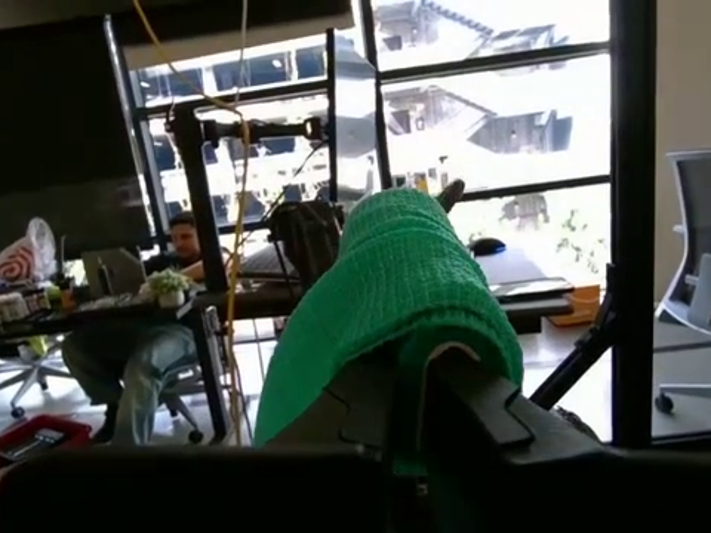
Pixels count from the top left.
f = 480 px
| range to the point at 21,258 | 2.930 m |
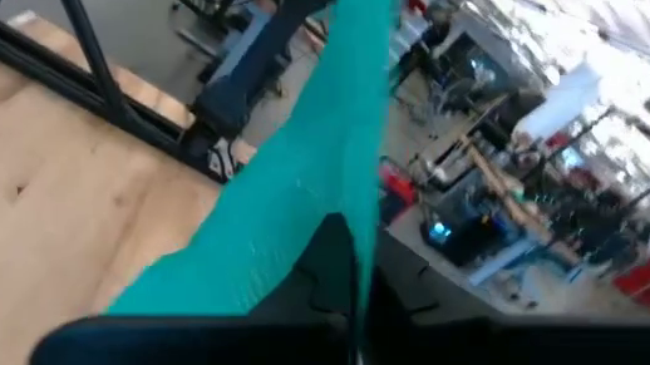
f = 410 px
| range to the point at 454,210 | 3.593 m |
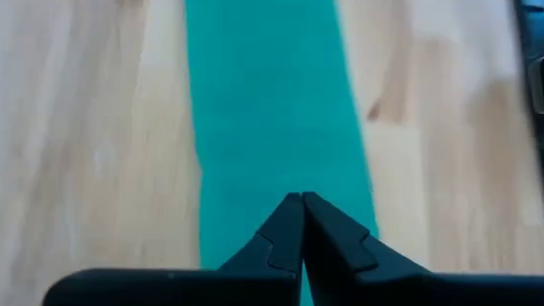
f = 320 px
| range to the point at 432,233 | 0.199 m |
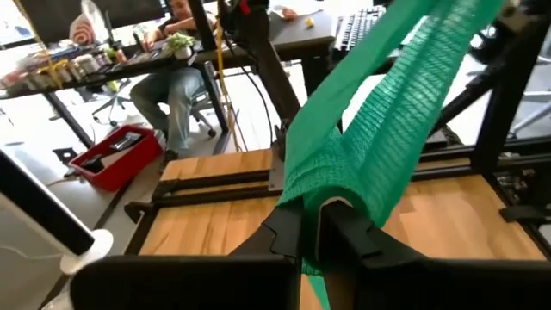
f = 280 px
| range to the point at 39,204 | 1.433 m |
